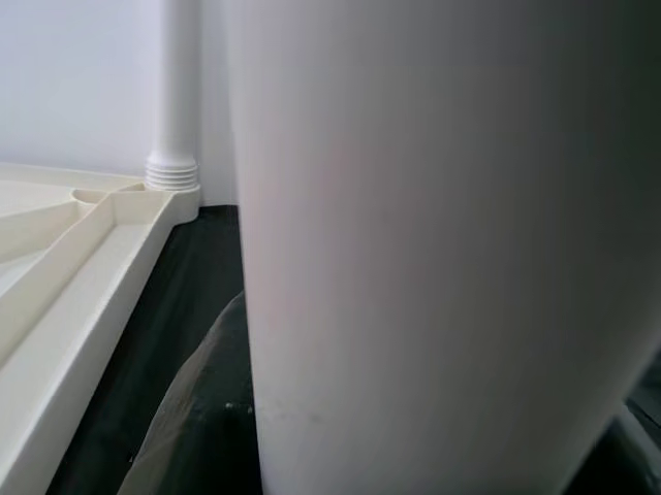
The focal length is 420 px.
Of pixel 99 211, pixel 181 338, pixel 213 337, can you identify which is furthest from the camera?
pixel 99 211

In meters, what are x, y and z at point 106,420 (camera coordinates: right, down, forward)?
(-0.106, 0.084, 0.196)

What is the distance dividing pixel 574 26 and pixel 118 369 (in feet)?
0.822

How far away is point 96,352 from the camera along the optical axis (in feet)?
0.732

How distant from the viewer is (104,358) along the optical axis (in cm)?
22.9

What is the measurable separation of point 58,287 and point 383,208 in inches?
11.52

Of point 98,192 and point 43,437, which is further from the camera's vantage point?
point 98,192

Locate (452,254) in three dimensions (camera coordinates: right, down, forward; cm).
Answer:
(1.4, 0.1, 4.9)

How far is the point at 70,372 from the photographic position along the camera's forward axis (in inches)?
7.80

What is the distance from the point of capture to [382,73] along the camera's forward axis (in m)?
0.043

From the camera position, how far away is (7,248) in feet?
1.034

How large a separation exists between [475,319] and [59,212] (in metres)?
0.392

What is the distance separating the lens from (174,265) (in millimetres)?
349

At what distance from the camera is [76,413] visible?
0.194 m

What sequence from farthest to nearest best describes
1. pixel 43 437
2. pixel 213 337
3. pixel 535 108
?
pixel 43 437, pixel 213 337, pixel 535 108

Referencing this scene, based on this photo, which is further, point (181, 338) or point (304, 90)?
point (181, 338)

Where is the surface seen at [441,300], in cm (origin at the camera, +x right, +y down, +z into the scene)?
(1.3, 0.7, 5.1)

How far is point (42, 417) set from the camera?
0.173 metres

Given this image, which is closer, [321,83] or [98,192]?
[321,83]

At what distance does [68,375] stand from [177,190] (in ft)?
0.826

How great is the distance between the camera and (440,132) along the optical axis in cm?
4.4

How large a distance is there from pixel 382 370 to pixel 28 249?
0.361 m
